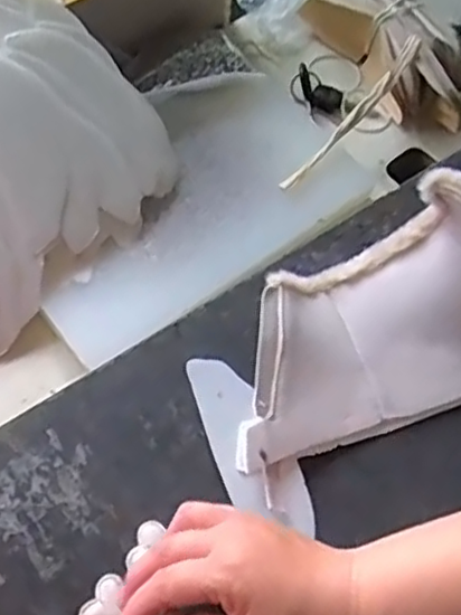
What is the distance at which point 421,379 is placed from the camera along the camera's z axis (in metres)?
0.54

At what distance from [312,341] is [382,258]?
0.289 ft

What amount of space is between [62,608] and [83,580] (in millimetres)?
20

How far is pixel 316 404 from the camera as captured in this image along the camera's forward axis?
50.9 cm

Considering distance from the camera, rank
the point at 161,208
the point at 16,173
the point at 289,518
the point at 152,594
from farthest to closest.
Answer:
the point at 161,208
the point at 16,173
the point at 289,518
the point at 152,594

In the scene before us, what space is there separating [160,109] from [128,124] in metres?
0.08

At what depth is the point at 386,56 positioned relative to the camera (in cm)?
66.8

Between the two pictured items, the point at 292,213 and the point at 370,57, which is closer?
the point at 292,213

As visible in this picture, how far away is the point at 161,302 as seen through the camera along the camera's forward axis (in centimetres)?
56.3

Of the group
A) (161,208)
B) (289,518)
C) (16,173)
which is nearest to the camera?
(289,518)

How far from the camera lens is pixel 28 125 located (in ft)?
1.78

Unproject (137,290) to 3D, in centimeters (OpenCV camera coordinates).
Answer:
(-7.1, -1.3, 56.2)

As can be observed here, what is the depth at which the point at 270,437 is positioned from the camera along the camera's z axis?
490mm

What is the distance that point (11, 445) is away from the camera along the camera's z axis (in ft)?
1.62

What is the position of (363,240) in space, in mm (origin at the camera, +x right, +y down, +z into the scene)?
(106, -53, 591)

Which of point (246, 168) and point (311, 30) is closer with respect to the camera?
point (246, 168)

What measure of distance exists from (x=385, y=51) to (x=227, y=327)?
311 millimetres

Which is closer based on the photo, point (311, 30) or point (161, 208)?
point (161, 208)

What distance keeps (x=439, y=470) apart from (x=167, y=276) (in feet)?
0.80

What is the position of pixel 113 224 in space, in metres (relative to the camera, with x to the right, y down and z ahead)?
(-0.090, -0.065, 0.567)

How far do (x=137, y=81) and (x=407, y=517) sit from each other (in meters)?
0.42

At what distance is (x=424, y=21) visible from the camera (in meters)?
0.65

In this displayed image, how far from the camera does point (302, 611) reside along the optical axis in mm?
397
